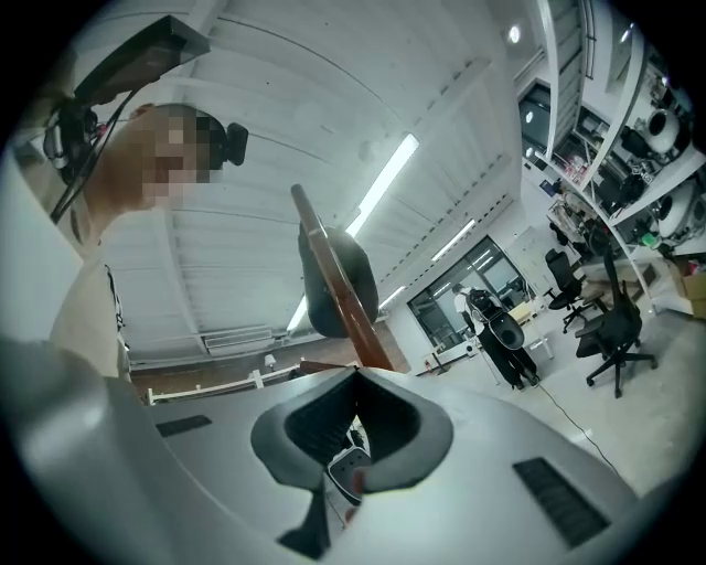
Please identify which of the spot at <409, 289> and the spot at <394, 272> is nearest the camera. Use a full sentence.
Between the spot at <409, 289> and the spot at <394, 272>, the lens is nearest to the spot at <394, 272>.
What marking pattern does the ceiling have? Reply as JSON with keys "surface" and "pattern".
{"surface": "ceiling", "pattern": "long parallel lines"}
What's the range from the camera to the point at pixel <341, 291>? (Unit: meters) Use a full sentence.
Relative to the camera, the point at pixel <341, 291> sits at a depth of 0.21 m.
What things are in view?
Two people, black office chairs, a long brown bar, a rounded black object, cluttered shelves, ceiling lights, windows and a cable on the floor.
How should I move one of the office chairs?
Hold it by the backrest and roll it slowly on its casters, keeping clear of the cable on the floor.
